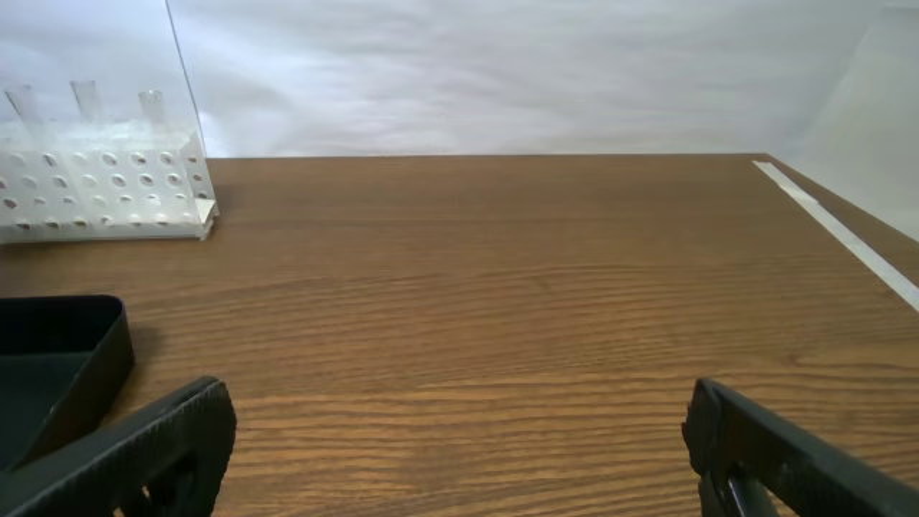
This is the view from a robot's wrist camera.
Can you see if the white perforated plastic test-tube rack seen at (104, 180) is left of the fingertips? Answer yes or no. yes
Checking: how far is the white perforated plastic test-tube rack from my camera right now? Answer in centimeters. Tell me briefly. The depth is 39.3 cm.
